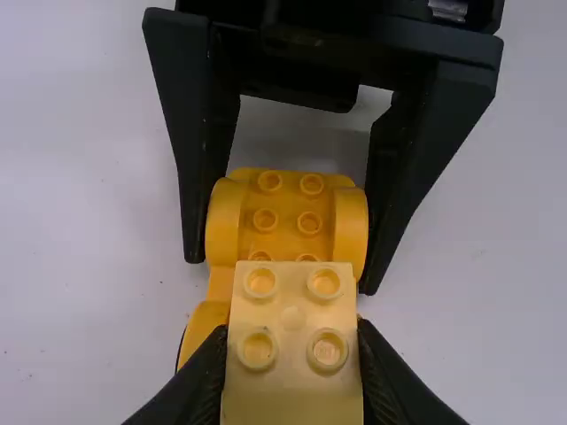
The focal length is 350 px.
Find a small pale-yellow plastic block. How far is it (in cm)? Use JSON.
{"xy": [292, 358], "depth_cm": 8.2}
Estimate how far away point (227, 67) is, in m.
0.12
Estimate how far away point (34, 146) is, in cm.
16.4
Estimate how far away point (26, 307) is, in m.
0.13
